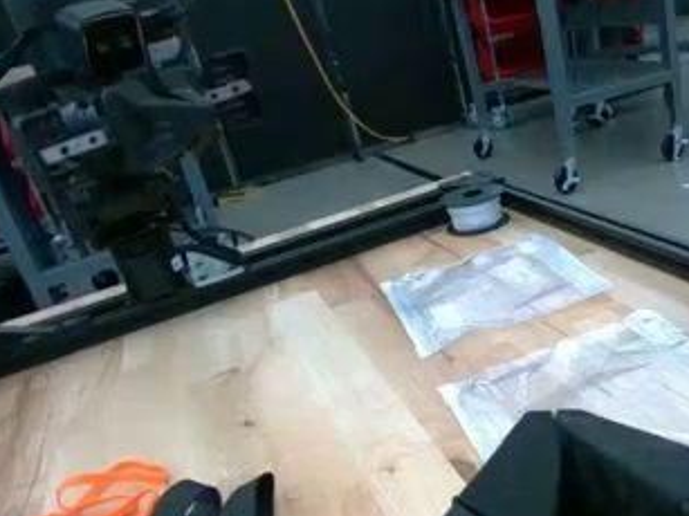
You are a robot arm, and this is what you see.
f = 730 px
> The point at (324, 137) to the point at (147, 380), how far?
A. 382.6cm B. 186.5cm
A
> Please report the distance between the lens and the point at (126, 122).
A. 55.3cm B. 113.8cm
A
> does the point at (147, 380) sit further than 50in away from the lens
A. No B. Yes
A
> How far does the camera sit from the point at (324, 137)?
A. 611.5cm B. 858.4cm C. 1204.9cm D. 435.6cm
D
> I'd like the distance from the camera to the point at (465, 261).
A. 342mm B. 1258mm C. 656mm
C
